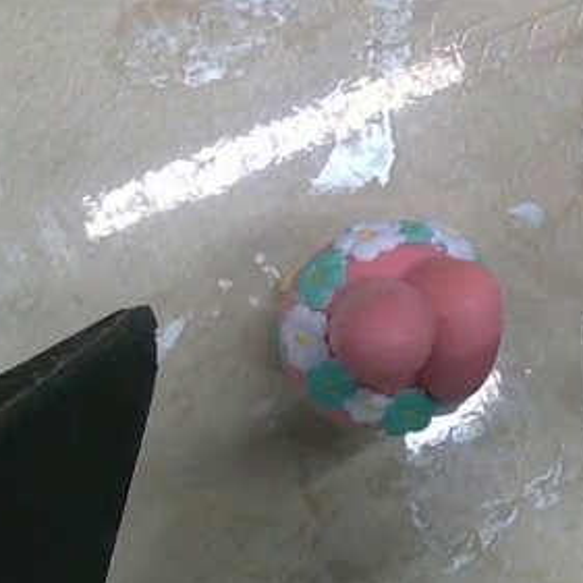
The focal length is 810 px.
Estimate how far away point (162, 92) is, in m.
0.192
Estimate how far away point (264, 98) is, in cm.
19.9
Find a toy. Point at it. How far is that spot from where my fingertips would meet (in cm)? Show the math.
Where the fingertips would meet: at (366, 335), depth: about 14.8 cm
Toy: at (391, 318), depth: about 13.0 cm
Ahead = object depth - fingertip depth = 13.0 - 14.8 = -1.8 cm
Right of the fingertips: about 0.5 cm
Down from the fingertips: about -0.6 cm
Distance = sqrt(ahead^2 + right^2 + down^2) = sqrt((-1.8)^2 + 0.5^2 + (-0.6)^2) = 2.0 cm
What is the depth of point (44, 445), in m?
0.104
